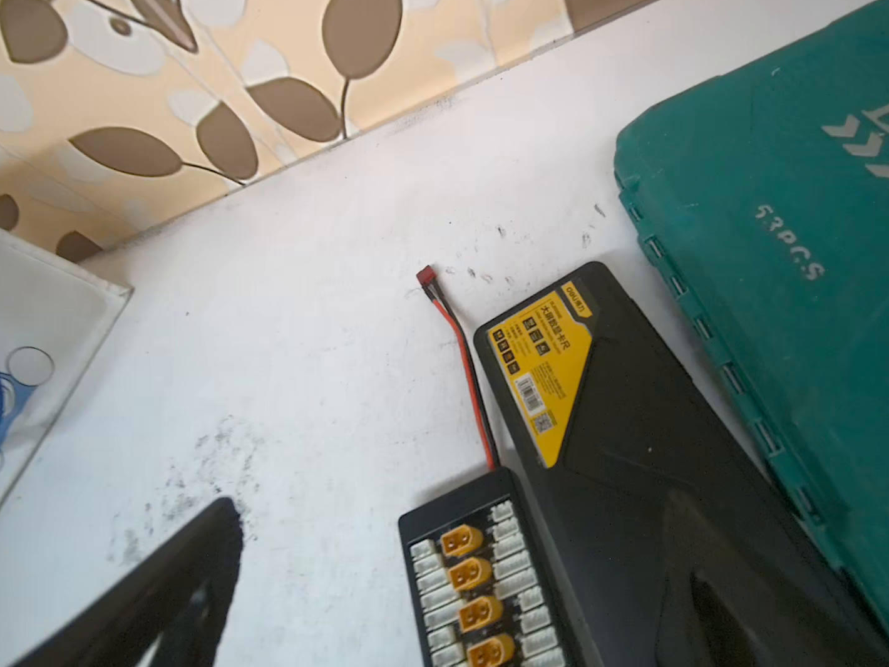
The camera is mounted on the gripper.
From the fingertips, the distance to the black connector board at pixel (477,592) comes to 12.4 cm.
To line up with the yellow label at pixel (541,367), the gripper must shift right.
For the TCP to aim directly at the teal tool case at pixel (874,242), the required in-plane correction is 17.0 cm right and 2.7 cm up.
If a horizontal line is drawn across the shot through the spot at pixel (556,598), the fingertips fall above it.
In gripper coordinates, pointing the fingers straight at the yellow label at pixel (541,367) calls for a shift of 5.0 cm right and 5.0 cm down.
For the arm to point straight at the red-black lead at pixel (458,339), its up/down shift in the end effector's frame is 6.3 cm down.
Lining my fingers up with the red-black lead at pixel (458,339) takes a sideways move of 0.7 cm right.
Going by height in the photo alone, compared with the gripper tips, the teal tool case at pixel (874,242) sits higher.
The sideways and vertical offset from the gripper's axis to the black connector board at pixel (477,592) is 1.4 cm right and 11.3 cm down.
